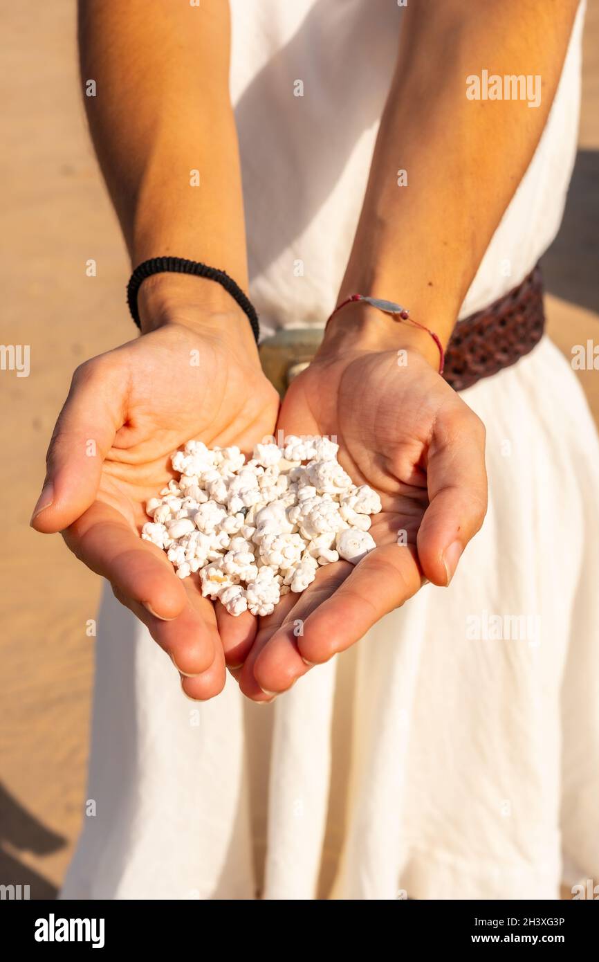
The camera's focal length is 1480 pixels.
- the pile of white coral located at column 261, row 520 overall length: 0.109 m
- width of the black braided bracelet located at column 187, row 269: 0.056 m
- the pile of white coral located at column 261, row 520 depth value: 0.678 m
